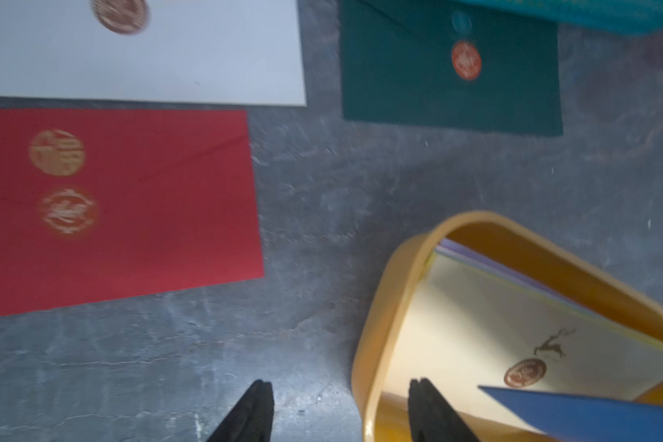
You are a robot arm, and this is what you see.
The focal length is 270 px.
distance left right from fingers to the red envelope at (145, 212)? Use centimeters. 12.3 centimeters left
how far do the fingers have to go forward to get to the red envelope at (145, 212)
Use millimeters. 97 millimeters
